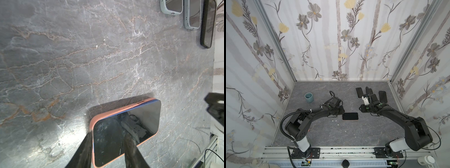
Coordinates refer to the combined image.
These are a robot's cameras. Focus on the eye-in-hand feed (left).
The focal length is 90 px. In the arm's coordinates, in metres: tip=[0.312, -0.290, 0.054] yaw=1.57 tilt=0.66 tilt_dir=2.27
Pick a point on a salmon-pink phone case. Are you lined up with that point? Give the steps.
Salmon-pink phone case: pixel (114, 112)
Where the gripper would land, going straight down: (93, 123)
Offset right in the image ≈ 0.033 m
Offset up in the image ≈ 0.008 m
Image right, in the arm's axes = (cos(yaw), sin(yaw)) = (cos(1.57), sin(1.57)) = (0.001, 1.000)
Image up, in the arm's axes = (-sin(yaw), cos(yaw)) = (-1.000, 0.001)
Move = offset right * image right + offset up * image up = 0.033 * (0.001, 1.000) + 0.008 * (-1.000, 0.001) = (-0.008, 0.033) m
Goal = tip + move = (0.312, -0.290) + (-0.008, 0.033) = (0.304, -0.257) m
Distance to move = sqrt((-0.008)^2 + 0.033^2) = 0.034 m
Lined up (within 0.02 m)? 0.034 >= 0.02, so no
